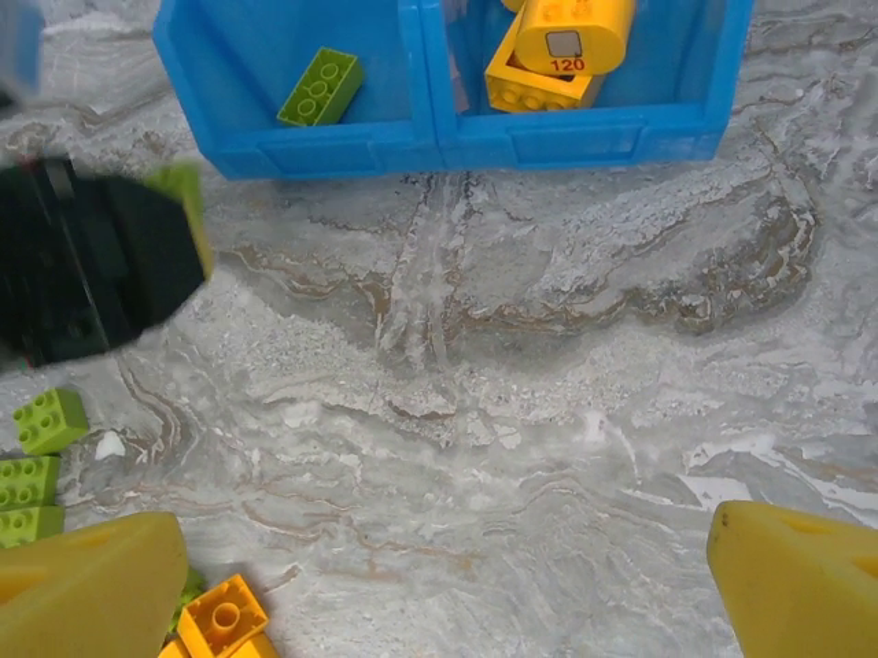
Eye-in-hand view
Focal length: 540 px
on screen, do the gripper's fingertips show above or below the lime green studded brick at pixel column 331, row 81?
Below.

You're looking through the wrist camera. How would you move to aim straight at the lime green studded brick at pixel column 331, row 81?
8 cm to the left and 7 cm up.

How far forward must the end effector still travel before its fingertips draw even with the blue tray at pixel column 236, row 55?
33 cm.

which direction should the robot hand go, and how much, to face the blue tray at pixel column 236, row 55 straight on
14 cm to the left and 9 cm up.

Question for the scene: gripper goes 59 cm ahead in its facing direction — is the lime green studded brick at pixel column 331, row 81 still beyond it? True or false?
False.

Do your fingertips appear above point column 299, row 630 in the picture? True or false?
True.

